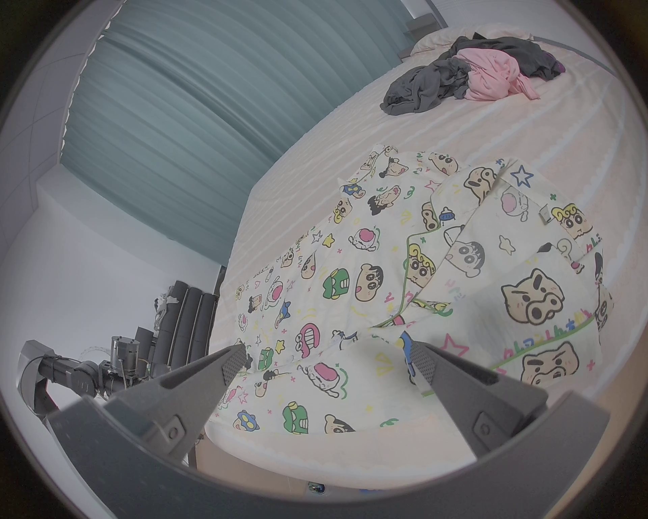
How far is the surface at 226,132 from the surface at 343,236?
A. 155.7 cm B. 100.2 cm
A
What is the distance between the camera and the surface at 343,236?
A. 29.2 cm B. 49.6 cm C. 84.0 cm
A
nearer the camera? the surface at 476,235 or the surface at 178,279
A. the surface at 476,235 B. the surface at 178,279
A
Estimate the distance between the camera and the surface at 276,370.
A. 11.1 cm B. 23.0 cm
B
